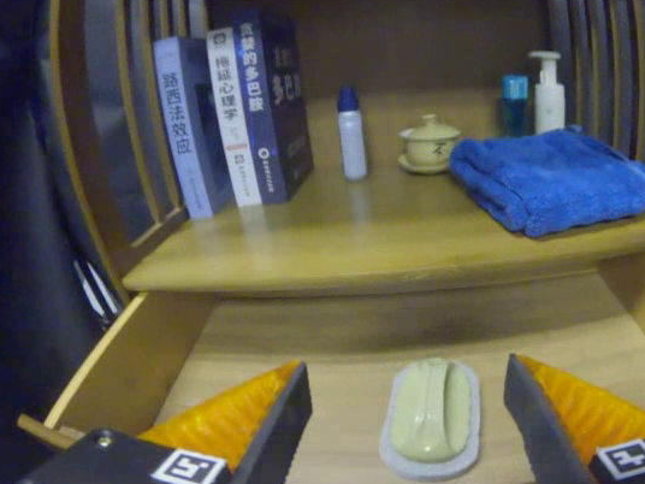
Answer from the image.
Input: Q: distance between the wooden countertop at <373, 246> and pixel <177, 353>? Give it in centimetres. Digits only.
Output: 25.0
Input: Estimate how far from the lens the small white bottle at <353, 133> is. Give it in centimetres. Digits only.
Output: 49.5
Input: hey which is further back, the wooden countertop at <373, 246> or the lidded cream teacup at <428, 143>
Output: lidded cream teacup
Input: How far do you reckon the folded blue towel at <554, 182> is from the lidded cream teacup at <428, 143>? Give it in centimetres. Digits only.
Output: 20.9
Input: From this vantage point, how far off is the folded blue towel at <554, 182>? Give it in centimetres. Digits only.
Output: 29.0
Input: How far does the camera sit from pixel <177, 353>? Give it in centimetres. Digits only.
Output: 39.4
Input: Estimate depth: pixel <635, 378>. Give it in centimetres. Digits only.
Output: 25.2
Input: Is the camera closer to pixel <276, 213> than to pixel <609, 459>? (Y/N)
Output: N
